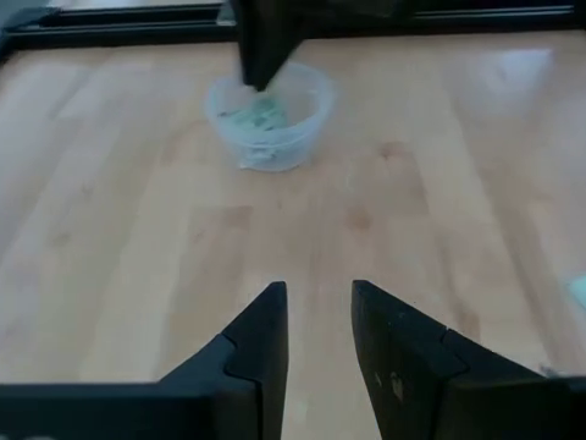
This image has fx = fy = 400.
Depth-wise, of the surface at (309, 285) and the surface at (119, 100), the nearer is the surface at (309, 285).
Ranking the surface at (568, 368) and the surface at (253, 158) by depth, the farther comes out as the surface at (253, 158).
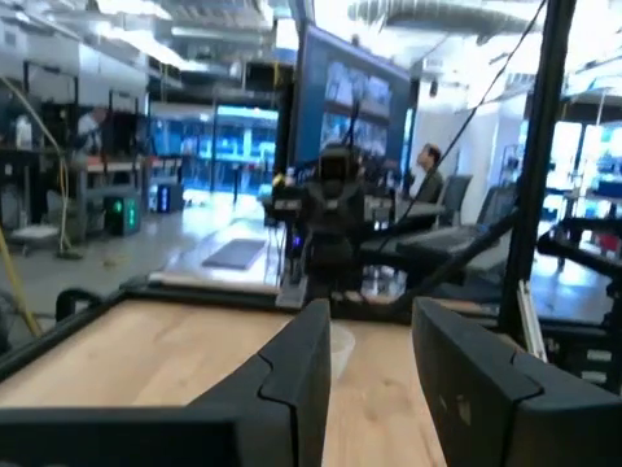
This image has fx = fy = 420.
Depth-wise, of the surface at (404, 91) and the surface at (268, 359), the nearer is the surface at (268, 359).
Ranking the surface at (95, 199) and the surface at (459, 435) by depth, the farther comes out as the surface at (95, 199).
